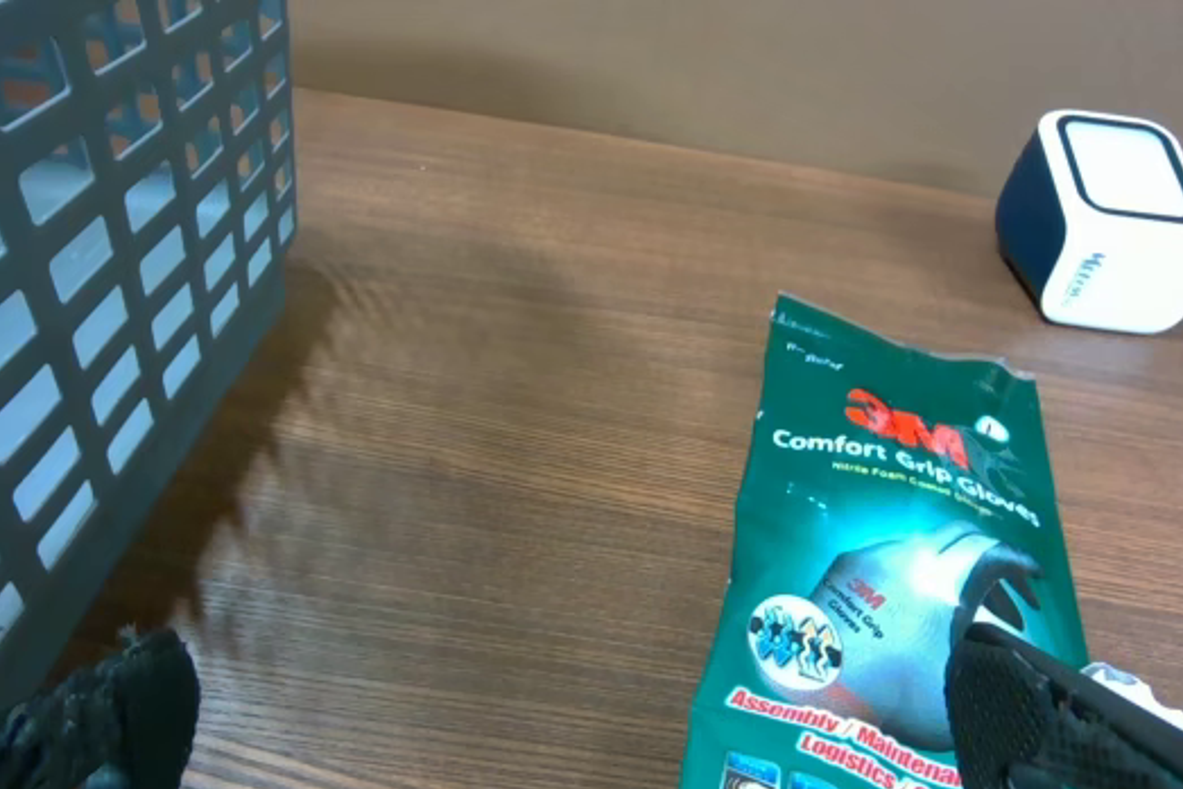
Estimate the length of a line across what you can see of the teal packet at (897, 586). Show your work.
Actual size ≈ 13.2 cm
Opposite edges: (733, 553), (1081, 624)
Size in the image = sqrt((1081 - 733)^2 + (624 - 553)^2) = 355 px
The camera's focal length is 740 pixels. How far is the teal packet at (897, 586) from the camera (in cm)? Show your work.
Depth = focal length * actual size / size in the image = 740 * 13.2 / 355 = 27.5 cm
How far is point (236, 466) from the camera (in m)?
0.302
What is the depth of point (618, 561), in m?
0.286
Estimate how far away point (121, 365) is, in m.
0.232
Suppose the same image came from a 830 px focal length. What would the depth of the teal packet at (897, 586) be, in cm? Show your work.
Depth = focal length * actual size / size in the image = 830 * 13.2 / 355 = 30.9 cm
